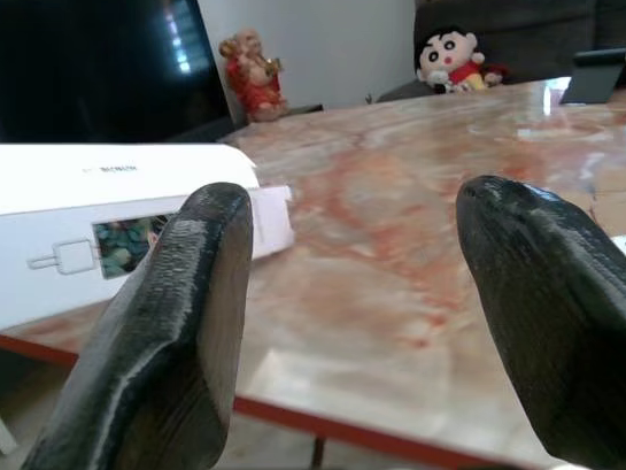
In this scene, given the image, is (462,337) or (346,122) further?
(346,122)

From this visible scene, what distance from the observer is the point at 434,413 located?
219 mm

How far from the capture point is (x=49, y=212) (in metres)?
0.239

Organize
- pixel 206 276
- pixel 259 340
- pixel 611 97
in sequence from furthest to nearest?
pixel 611 97 > pixel 259 340 > pixel 206 276

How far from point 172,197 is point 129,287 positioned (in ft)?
0.859

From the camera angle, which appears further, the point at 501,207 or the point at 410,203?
the point at 410,203

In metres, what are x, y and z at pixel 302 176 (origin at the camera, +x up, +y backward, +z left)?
(0.079, -0.627, 0.015)

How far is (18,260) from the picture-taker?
22.8cm

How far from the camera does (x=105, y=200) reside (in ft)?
0.888

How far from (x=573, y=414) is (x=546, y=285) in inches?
0.69

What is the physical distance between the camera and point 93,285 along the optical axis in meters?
0.260

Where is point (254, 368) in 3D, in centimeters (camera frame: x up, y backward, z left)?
(-8.0, -27.5, 3.5)

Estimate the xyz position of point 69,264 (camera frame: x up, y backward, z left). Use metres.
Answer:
(-0.016, -0.246, 0.131)

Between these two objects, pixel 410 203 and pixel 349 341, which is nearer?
pixel 349 341

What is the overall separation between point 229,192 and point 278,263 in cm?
31.0

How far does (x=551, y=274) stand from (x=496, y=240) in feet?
0.054

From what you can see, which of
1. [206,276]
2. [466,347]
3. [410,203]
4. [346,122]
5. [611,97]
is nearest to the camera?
[206,276]

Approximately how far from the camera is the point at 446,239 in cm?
37.3

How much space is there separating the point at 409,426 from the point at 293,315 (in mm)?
122

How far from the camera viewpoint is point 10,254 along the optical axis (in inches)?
8.87

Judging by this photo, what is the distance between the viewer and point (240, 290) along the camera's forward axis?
81 millimetres

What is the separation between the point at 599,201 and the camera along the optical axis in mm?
337

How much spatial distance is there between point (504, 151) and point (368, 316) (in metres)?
0.347
